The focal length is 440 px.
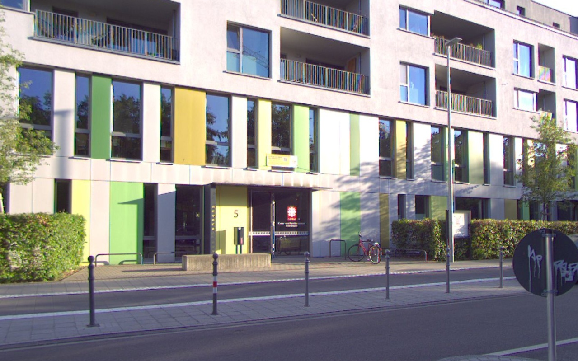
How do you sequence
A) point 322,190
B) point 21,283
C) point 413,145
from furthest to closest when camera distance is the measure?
point 413,145
point 322,190
point 21,283

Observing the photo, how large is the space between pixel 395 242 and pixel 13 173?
50.9 ft

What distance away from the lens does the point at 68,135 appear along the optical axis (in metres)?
15.6

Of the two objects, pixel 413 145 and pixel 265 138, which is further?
pixel 413 145

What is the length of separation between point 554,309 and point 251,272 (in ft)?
25.4

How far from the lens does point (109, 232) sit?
1603 cm

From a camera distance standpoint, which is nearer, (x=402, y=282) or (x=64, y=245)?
(x=402, y=282)

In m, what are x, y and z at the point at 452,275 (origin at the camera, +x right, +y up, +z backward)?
(4.74, -2.66, -12.82)

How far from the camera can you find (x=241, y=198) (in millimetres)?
18666

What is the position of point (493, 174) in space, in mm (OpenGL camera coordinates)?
(12205, 306, -26711)

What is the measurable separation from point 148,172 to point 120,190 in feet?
4.04

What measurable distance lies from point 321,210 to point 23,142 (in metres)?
12.4

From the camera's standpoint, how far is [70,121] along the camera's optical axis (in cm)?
1573

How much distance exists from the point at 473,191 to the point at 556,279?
23.2m

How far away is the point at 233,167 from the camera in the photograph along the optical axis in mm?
18617

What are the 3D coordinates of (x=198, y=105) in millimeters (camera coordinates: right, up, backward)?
(-3668, 2909, -18107)

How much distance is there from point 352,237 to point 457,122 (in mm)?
9472

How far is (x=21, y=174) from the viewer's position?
1483 cm

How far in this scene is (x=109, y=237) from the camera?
16.0m

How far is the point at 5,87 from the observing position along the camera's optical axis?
1481 centimetres

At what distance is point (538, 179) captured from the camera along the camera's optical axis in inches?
950

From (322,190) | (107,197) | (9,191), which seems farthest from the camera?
(322,190)

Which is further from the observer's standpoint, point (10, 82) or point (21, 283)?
point (10, 82)
